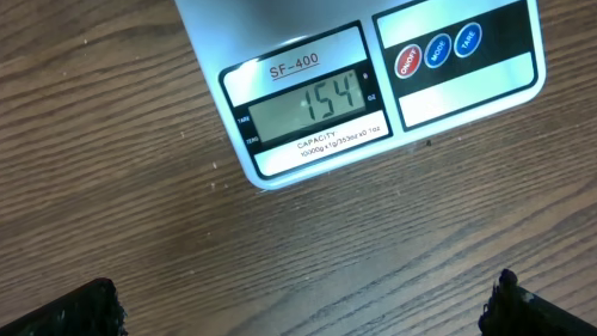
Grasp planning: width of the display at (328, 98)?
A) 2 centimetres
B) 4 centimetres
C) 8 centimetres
A
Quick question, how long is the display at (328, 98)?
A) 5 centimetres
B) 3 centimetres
A
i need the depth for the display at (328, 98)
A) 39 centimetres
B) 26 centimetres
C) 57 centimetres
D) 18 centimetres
D
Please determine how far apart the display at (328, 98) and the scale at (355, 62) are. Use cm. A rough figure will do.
2 centimetres
